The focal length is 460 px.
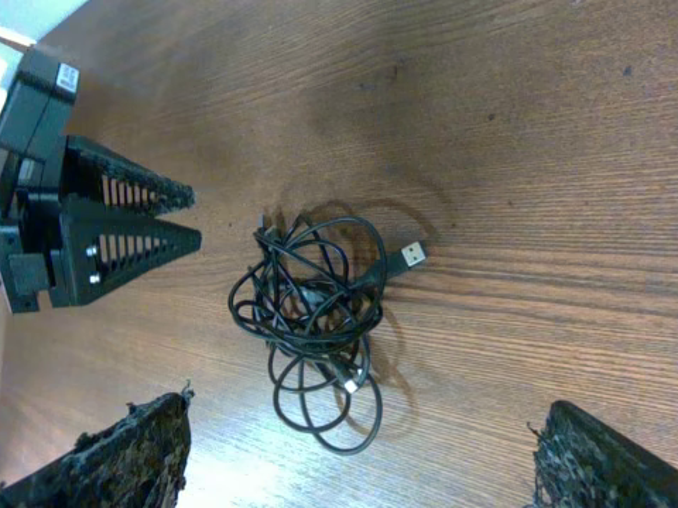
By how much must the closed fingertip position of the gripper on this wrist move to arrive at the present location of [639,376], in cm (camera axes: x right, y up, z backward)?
(13.5, -2.3, -11.1)

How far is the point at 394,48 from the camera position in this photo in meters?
0.320

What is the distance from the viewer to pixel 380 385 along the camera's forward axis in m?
0.304

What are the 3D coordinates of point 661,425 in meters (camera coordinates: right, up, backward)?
(0.148, -0.079, -0.198)

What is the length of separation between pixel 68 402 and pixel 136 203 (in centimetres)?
45.0

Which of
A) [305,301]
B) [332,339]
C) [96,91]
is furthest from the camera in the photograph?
[96,91]

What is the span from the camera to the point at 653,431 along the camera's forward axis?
0.200 metres

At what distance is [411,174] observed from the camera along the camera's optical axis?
11.86 inches

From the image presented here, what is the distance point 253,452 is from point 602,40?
37.8 cm

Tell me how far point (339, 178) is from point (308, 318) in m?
0.106

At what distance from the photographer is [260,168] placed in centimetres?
40.8

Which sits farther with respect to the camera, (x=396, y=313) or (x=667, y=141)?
(x=396, y=313)

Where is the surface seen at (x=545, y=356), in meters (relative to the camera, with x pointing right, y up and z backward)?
(0.110, -0.054, -0.235)

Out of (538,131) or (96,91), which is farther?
(96,91)

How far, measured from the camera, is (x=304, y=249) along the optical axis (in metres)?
0.362

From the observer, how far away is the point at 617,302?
0.704ft

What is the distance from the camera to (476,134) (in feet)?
0.894

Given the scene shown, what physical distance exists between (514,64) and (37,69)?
24.7 cm

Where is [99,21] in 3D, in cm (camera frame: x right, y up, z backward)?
(-34.8, 34.0, -68.9)

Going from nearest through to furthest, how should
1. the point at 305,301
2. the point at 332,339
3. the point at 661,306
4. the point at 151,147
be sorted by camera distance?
the point at 661,306
the point at 332,339
the point at 305,301
the point at 151,147

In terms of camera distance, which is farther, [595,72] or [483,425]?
[483,425]

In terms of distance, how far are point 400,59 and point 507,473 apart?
270 millimetres

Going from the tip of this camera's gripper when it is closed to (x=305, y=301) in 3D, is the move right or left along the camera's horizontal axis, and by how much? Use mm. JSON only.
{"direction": "left", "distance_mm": 29}

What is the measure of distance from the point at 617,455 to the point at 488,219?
208mm

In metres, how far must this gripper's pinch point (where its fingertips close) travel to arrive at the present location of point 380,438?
0.225

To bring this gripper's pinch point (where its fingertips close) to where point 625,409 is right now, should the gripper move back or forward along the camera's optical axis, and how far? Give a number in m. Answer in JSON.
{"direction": "forward", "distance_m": 0.114}

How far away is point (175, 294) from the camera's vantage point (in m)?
0.482
